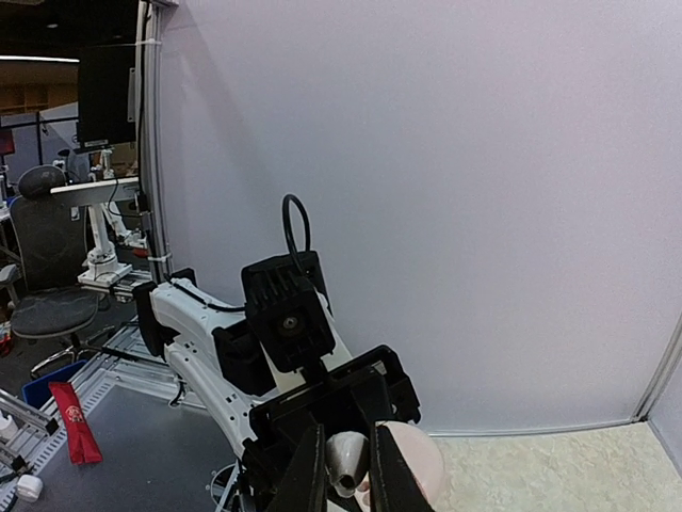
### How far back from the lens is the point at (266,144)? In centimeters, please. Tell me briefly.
The point at (266,144) appears at a camera distance of 50.9 centimeters.

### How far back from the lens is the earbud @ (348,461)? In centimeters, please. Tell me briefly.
The earbud @ (348,461) appears at a camera distance of 9.0 centimeters.

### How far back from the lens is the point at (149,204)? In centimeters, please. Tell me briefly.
The point at (149,204) appears at a camera distance of 54.1 centimeters.

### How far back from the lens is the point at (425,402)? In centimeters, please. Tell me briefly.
The point at (425,402) appears at a camera distance of 63.1 centimeters.

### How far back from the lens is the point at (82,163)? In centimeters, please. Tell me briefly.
The point at (82,163) appears at a camera distance of 333.4 centimeters.

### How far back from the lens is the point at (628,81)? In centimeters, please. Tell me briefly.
The point at (628,81) appears at a camera distance of 39.5 centimeters.

